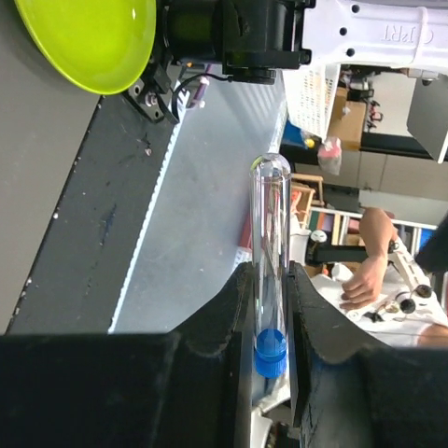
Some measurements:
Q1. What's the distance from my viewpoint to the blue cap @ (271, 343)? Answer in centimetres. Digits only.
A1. 13

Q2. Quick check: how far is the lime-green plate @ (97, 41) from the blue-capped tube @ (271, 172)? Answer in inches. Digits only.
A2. 11

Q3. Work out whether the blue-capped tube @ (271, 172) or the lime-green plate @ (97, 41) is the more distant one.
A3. lime-green plate

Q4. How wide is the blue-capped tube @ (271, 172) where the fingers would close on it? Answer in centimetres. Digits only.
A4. 1

